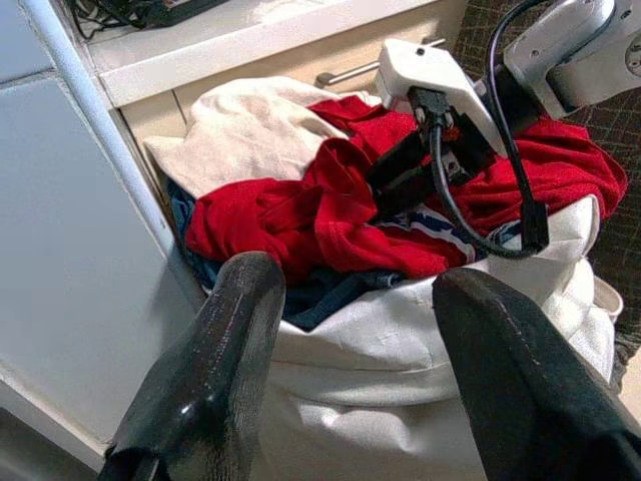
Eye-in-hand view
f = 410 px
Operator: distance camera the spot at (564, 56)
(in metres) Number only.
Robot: 0.232
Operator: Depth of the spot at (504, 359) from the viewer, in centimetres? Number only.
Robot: 6.9
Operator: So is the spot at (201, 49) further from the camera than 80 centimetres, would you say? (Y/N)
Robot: N
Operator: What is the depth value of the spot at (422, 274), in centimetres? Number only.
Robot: 27.3
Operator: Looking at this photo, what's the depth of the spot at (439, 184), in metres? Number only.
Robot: 0.224
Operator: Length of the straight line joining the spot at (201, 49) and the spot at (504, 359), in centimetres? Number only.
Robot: 51.5
